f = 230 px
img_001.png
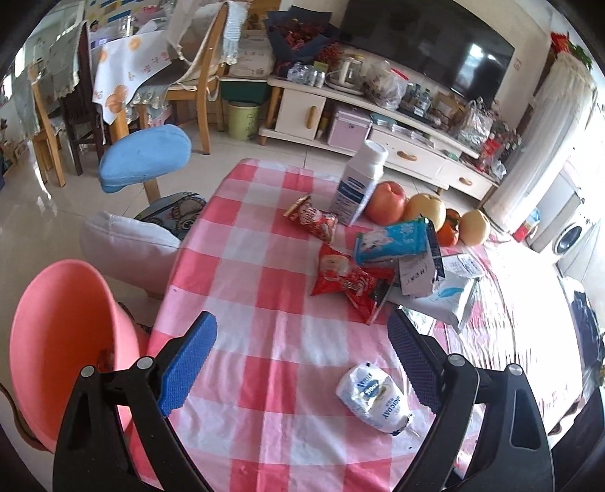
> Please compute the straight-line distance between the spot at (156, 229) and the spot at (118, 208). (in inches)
Roughly 35.2 in
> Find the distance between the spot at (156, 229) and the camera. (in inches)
Roughly 10.5 in
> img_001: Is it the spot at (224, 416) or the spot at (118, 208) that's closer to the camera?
The spot at (224, 416)
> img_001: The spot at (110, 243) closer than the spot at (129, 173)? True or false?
True
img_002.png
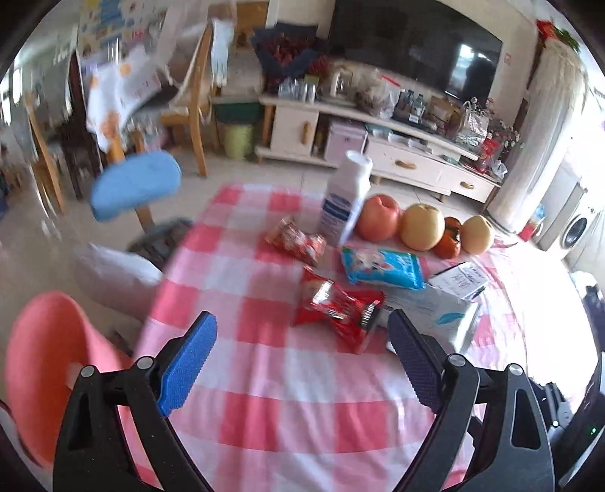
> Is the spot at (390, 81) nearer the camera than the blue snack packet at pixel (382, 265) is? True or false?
False
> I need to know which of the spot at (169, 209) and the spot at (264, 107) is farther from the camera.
The spot at (264, 107)
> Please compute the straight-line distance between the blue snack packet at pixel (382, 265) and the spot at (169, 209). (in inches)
Roughly 42.6 in
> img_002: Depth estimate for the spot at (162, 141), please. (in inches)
Roughly 51.8 in
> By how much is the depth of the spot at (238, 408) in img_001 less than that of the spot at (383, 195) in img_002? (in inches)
6.6 in
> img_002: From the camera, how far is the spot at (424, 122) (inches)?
Roughly 46.0 in
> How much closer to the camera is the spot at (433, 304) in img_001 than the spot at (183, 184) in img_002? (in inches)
35.9 in
